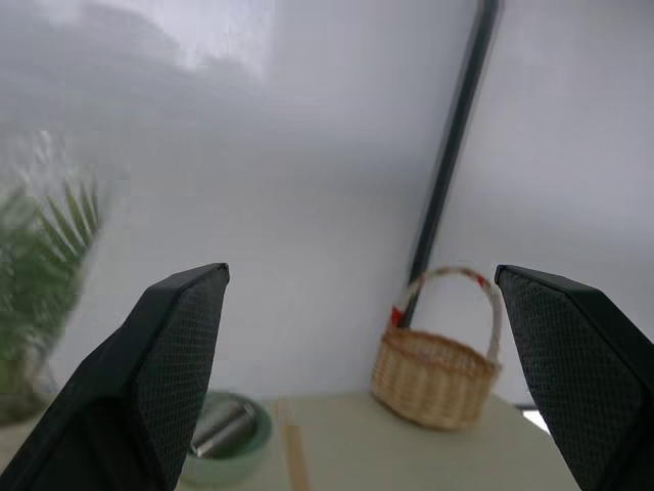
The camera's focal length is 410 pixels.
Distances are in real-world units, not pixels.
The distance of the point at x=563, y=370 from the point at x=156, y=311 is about 8 cm.
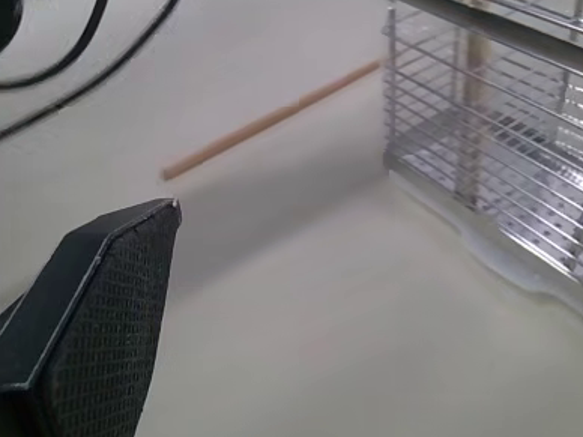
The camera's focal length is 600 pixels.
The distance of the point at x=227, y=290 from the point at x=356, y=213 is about 9 cm.
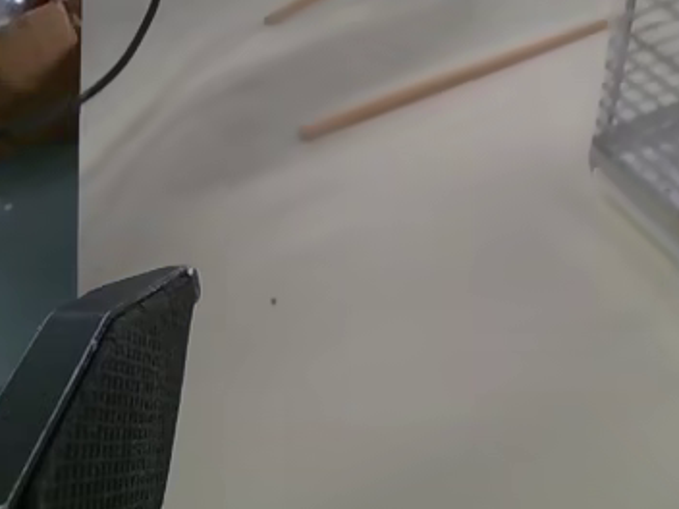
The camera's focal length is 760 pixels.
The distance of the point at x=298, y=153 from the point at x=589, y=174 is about 15 cm.
